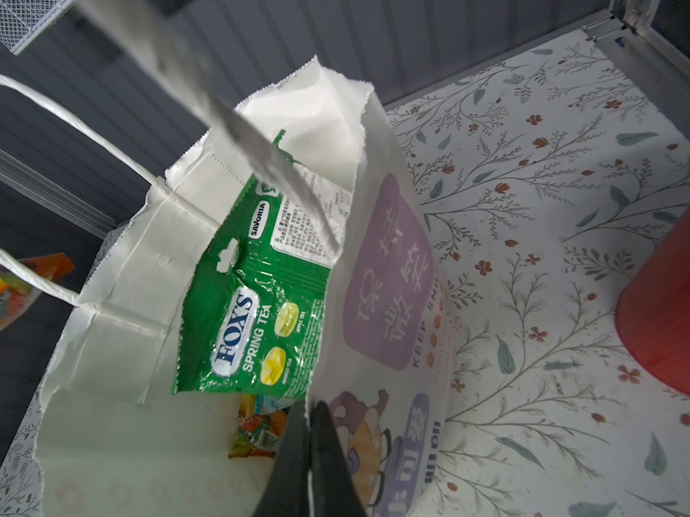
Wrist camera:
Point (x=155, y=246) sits 17.6 centimeters from the camera.
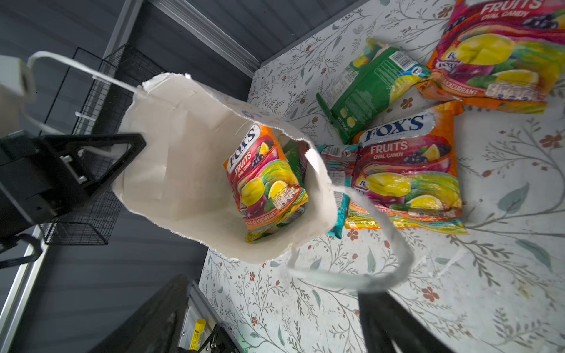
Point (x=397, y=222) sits 24.4 centimeters from the camera.
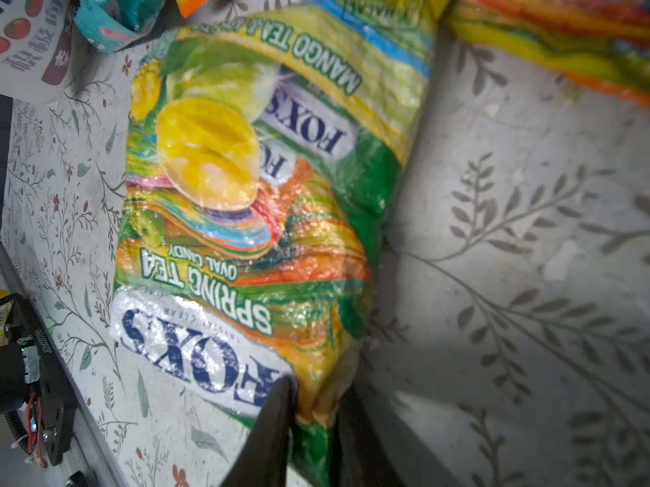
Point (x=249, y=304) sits 8.2 centimeters from the camera.
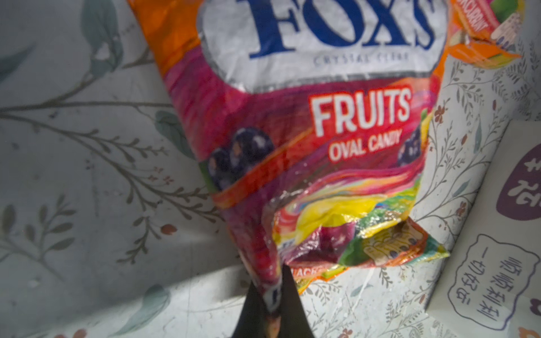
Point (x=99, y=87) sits 6.9 centimeters from the camera.
